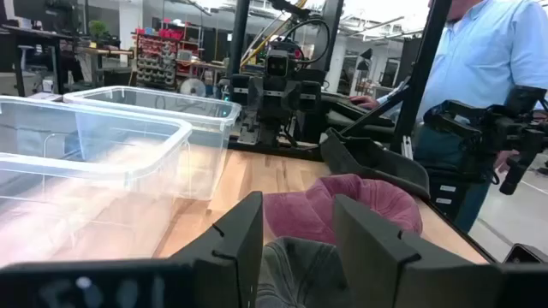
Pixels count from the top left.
far object the surface at (50, 151) vs the surface at (139, 202): The surface at (50, 151)
far object the surface at (386, 246) vs the surface at (189, 156): The surface at (189, 156)
far object the surface at (128, 229) vs the surface at (242, 251): The surface at (128, 229)
the surface at (376, 258) distance to camera: 0.071 metres
3D dist the surface at (50, 151) to the surface at (242, 251): 0.511 metres
Euclidean the surface at (376, 258)–the surface at (189, 156): 0.458 metres
the surface at (139, 202) to the surface at (128, 229) straight line: 0.028 metres
